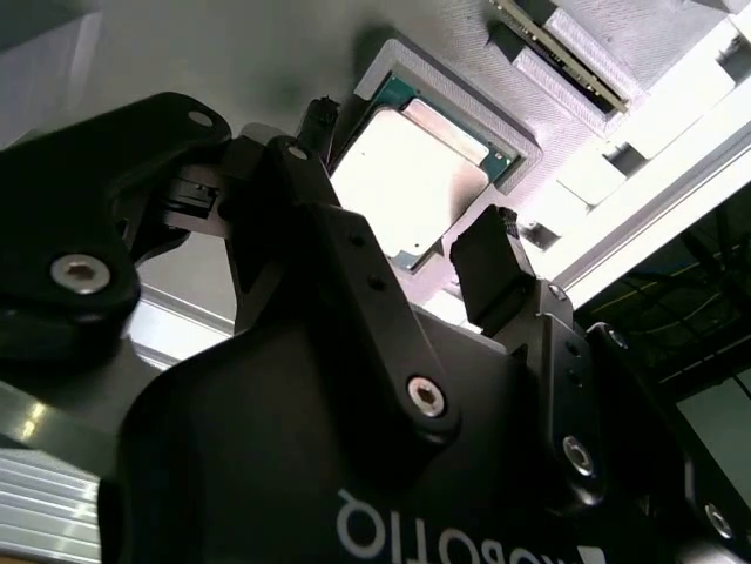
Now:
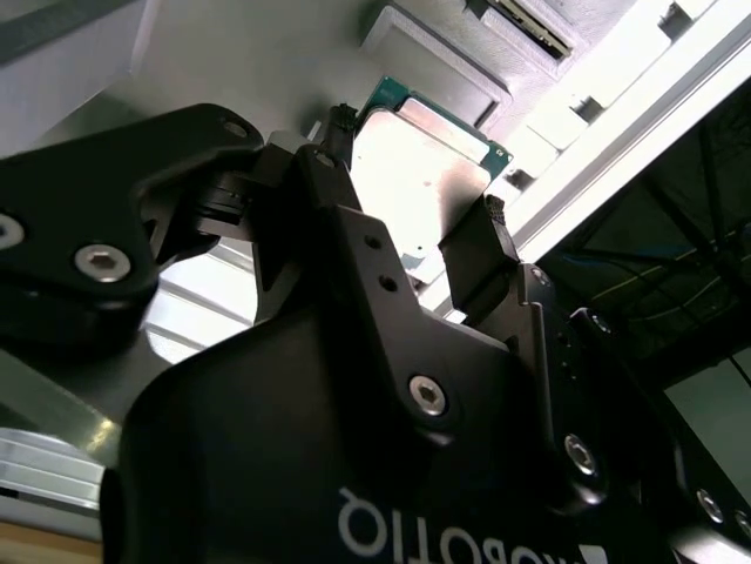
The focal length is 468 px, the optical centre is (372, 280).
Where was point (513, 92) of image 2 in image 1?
[541, 143]
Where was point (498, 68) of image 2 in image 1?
[523, 114]
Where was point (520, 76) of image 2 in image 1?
[551, 124]
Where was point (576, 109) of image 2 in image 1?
[611, 158]
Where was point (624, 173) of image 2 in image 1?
[666, 232]
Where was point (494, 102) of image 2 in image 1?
[520, 157]
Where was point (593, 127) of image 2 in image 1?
[631, 181]
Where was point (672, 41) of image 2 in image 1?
[737, 83]
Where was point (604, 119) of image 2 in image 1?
[646, 172]
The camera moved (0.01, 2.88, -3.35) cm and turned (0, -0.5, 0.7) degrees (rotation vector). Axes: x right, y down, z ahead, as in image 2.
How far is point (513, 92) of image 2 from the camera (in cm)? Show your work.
In image 1: (541, 143)
Lens distortion: small
Corrected for the turn = (541, 143) rotated by (0, 0.5, -0.7) degrees = (544, 140)
Disparity in y = 140 − 92 = 48 px
Pixels from centre = 140 − 280 = -140 px
Depth = (focal length × move down − pixels from centre × move ahead) / disparity = (468 × 2.88 − (-140) × (-3.35)) / 48 = (1347.84 − 469) / 48 = 878.84 / 48 = 18.3 cm
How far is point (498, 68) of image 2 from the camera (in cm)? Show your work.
In image 1: (523, 114)
Lens distortion: small
Corrected for the turn = (523, 114) rotated by (0, 0.5, -0.7) degrees = (525, 112)
Disparity in y = 112 − 68 = 44 px
Pixels from centre = 112 − 280 = -168 px
Depth = (focal length × move down − pixels from centre × move ahead) / disparity = (468 × 2.88 − (-168) × (-3.35)) / 44 = (1347.84 − 562.8) / 44 = 785.04 / 44 = 17.8 cm
